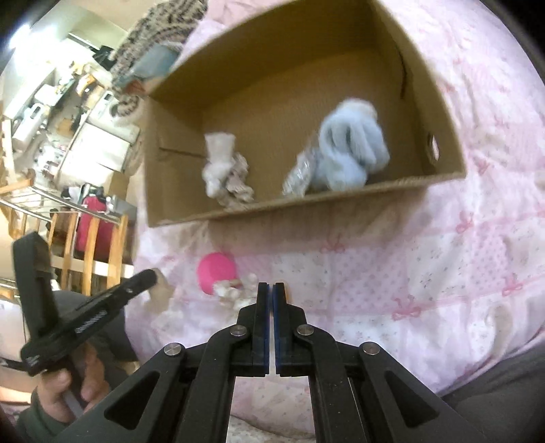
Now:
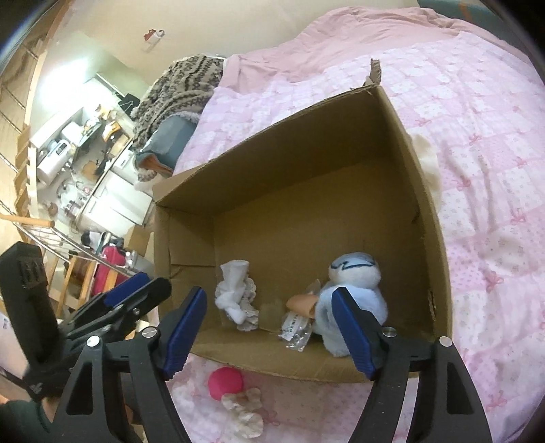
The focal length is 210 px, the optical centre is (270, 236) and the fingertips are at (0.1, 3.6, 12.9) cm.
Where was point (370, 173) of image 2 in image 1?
[357, 61]
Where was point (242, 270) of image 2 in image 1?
[230, 143]
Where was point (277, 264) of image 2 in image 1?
[269, 139]
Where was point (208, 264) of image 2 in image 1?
[196, 152]
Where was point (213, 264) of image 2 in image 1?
[201, 152]
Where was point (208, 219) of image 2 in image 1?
[197, 113]
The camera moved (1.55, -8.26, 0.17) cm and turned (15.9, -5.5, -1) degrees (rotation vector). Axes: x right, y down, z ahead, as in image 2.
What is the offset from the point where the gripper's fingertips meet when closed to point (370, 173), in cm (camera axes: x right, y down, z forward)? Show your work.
Same point in image 1: (357, 61)
Lens distortion: too large to triangulate
Estimated depth ≈ 19.4 cm
Right of the camera ≈ 10.4 cm
Down from the camera ≈ -6.5 cm
From the fingertips = (right, down, depth) - fingertips = (10.4, -6.5, 19.4) - (0.1, 3.6, 12.9) = (10.3, -10.1, 6.5) cm
Between the fingers? no
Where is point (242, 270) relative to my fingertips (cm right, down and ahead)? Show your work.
Same point in image 1: (230, 143)
Lens distortion: too large to triangulate
Estimated depth ≈ 24.2 cm
Right of the camera = (x - centre x) × depth / focal length = (242 - 270) × 24.2 / 210 = -3.2 cm
Down from the camera = (y - centre y) × depth / focal length = (270 - 236) × 24.2 / 210 = 3.9 cm
From the fingertips = (right, down, depth) - fingertips = (-3.2, 3.9, 24.2) - (0.1, 3.6, 12.9) = (-3.3, 0.3, 11.3) cm
Between the fingers? no
